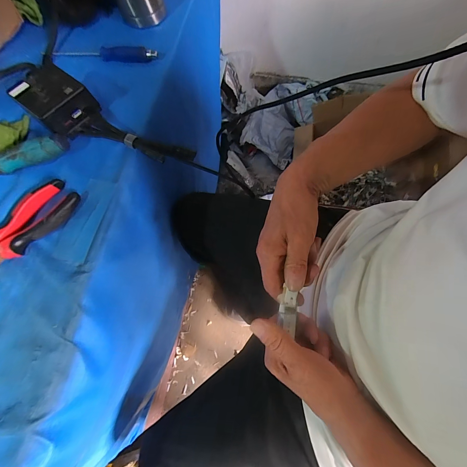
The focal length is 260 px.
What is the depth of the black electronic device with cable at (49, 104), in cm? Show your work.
Edges: (27, 72), (86, 124)
True span across the line of sight ≈ 11.2 cm
Apparent span = sqrt((86 - 27)^2 + (124 - 72)^2) = 79 px
Distance = focal length * true span / apparent span = 260 * 11.2 / 79 = 36.9 cm
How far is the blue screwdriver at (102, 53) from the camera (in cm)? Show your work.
Edges: (55, 51), (161, 55)
True span across the line of sight ≈ 17.4 cm
Apparent span = sqrt((161 - 55)^2 + (55 - 51)^2) = 106 px
Distance = focal length * true span / apparent span = 260 * 17.4 / 106 = 42.7 cm
